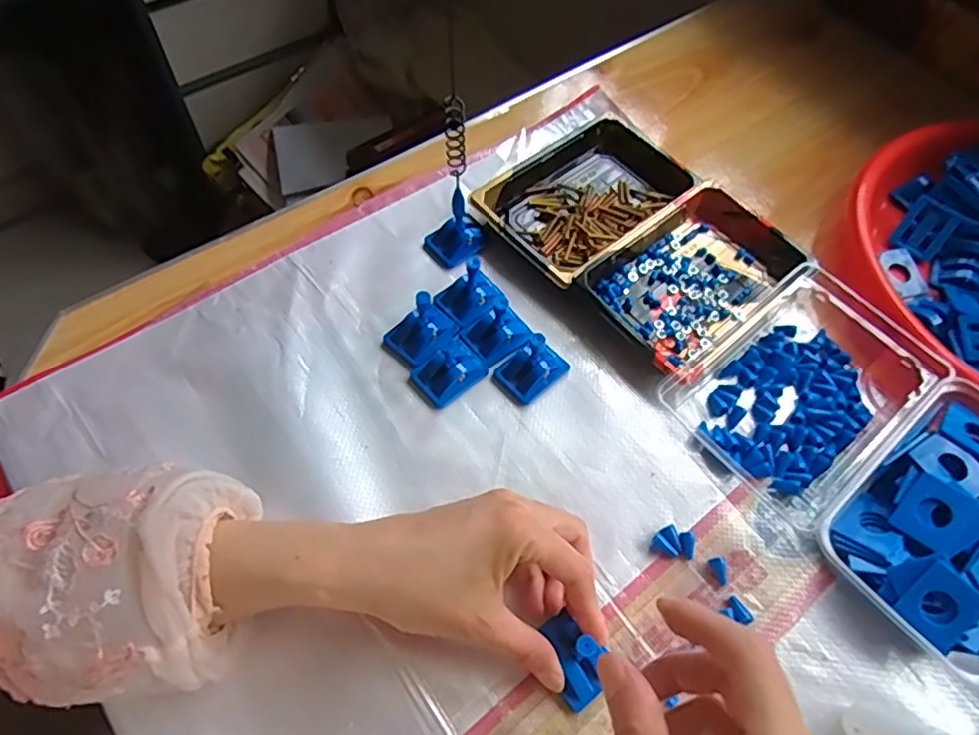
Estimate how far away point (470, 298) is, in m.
0.433
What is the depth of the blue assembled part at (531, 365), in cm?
41.5
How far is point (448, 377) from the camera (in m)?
0.410
